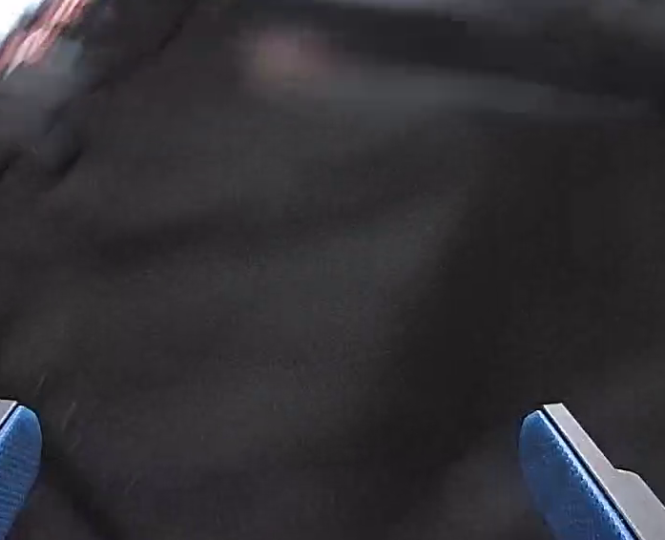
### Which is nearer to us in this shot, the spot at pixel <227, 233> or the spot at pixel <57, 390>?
The spot at pixel <57, 390>

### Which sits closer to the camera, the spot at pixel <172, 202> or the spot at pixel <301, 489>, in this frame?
The spot at pixel <301, 489>

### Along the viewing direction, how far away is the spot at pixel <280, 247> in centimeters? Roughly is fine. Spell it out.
Fourteen centimetres

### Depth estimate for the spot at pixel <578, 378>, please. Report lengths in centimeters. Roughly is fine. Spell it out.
Thirteen centimetres

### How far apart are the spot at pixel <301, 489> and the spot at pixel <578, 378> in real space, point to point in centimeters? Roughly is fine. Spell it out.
Seven centimetres

